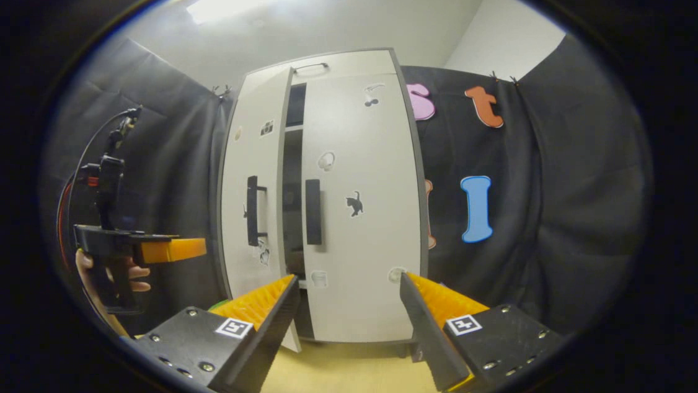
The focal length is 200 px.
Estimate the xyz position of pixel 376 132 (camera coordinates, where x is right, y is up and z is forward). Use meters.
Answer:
(0.064, 0.167, 0.432)

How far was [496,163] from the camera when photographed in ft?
2.273

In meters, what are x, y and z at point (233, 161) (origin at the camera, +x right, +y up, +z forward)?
(-0.319, 0.110, 0.474)

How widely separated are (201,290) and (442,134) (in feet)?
4.769

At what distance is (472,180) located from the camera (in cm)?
71.3

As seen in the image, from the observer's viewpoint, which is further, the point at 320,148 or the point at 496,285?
the point at 496,285

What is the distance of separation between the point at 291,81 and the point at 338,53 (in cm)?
18.5

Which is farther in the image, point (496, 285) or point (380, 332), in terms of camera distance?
point (496, 285)

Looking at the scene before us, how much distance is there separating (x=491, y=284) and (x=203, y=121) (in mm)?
1706

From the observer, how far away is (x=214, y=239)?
2.629 feet

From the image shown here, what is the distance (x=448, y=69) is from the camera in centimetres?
73.8

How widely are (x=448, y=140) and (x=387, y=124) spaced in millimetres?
455

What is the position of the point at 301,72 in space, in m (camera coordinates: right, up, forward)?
(-0.140, 0.416, 0.469)

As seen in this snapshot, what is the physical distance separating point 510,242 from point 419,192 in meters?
0.699

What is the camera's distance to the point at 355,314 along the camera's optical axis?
0.410m

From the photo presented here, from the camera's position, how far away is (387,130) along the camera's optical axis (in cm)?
42.8

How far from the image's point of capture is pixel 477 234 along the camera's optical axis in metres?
0.708

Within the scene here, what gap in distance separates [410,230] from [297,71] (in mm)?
585

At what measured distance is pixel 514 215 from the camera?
0.670 metres

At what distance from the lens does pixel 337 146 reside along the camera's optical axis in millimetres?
452

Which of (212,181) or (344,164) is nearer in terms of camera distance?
(344,164)
